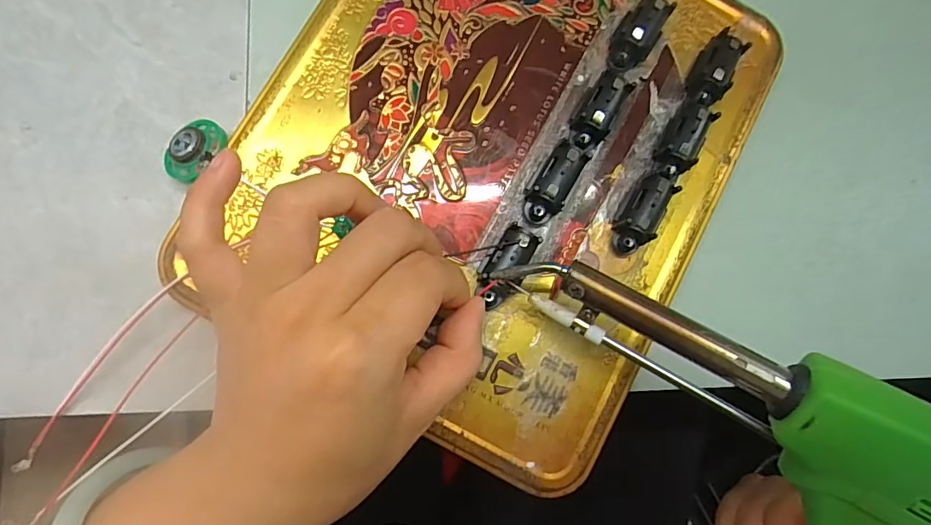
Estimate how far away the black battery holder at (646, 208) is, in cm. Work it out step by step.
Opposite edges: (661, 173), (619, 256)
True size: about 3.9 cm
Apparent size = sqrt((661 - 619)^2 + (256 - 173)^2) = 93 px
Focal length: about 510 px
Distance from the camera = focal length * true size / apparent size = 510 * 3.9 / 93 = 21.4 cm
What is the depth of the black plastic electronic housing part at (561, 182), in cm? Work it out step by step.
Opposite edges: (577, 146), (529, 223)
True size: about 3.7 cm
Apparent size = sqrt((577 - 529)^2 + (223 - 146)^2) = 91 px
Distance from the camera = focal length * true size / apparent size = 510 * 3.7 / 91 = 20.7 cm
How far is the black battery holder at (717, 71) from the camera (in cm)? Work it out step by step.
Opposite edges: (733, 35), (699, 103)
True size: about 3.3 cm
Apparent size = sqrt((733 - 699)^2 + (103 - 35)^2) = 76 px
Distance from the camera = focal length * true size / apparent size = 510 * 3.3 / 76 = 22.1 cm
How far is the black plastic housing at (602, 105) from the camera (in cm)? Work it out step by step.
Opposite edges: (619, 74), (578, 147)
True size: about 3.5 cm
Apparent size = sqrt((619 - 578)^2 + (147 - 74)^2) = 84 px
Distance from the camera = focal length * true size / apparent size = 510 * 3.5 / 84 = 21.2 cm
